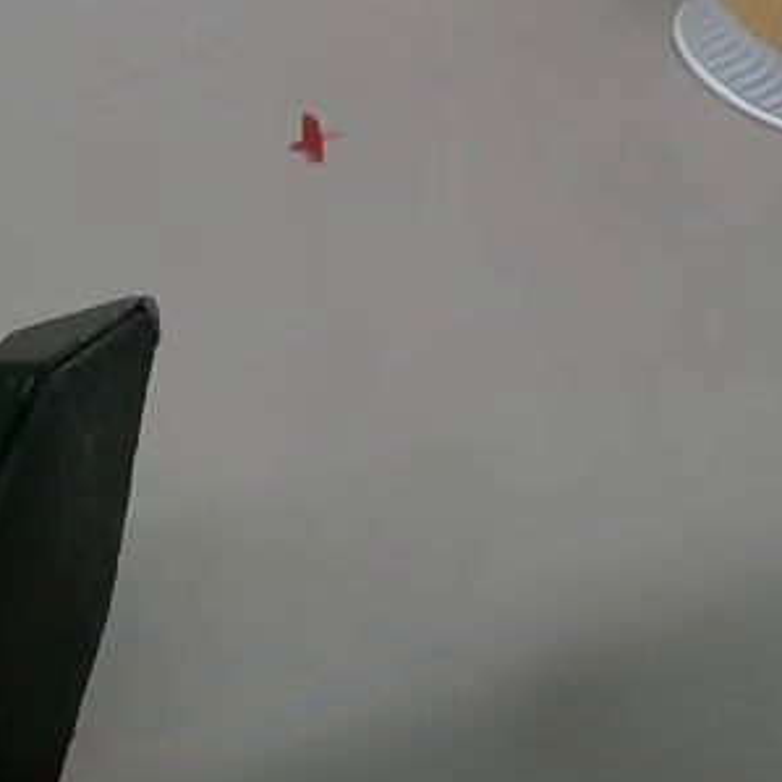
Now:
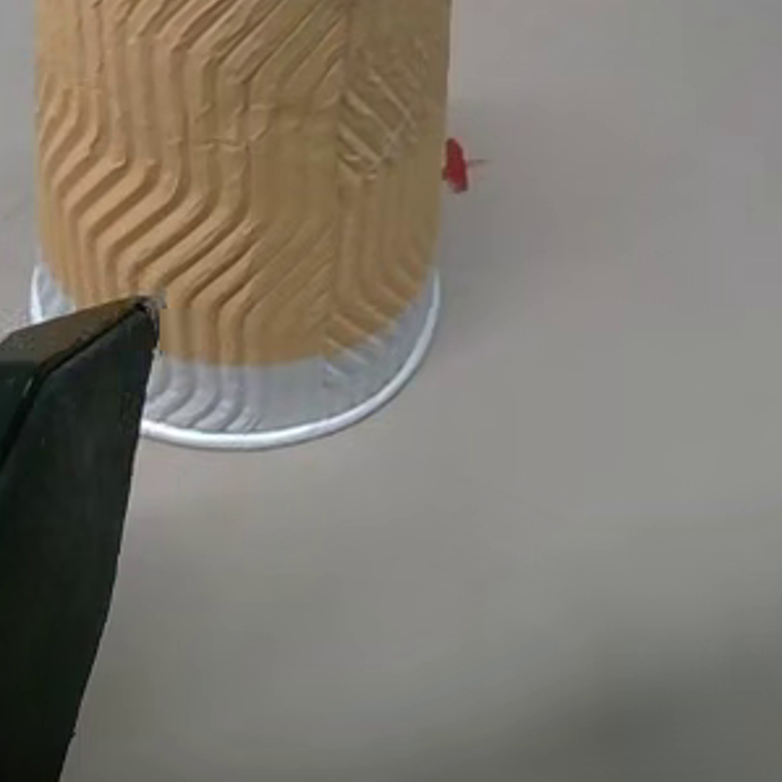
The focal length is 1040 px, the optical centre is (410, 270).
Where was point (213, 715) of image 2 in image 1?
hidden
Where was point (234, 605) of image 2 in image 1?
hidden
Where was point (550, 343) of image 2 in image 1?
[401, 309]
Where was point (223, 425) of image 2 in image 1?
hidden
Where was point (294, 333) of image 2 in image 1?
hidden
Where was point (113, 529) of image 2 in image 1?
on the gripper
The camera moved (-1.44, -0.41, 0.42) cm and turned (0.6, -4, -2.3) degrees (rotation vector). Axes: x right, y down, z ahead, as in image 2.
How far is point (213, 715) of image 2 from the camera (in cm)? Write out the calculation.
Match in image 1: hidden, so can't triangulate
Estimated depth: about 14.1 cm
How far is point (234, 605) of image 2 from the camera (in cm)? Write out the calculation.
Match in image 1: hidden, so can't triangulate
Estimated depth: about 15.3 cm
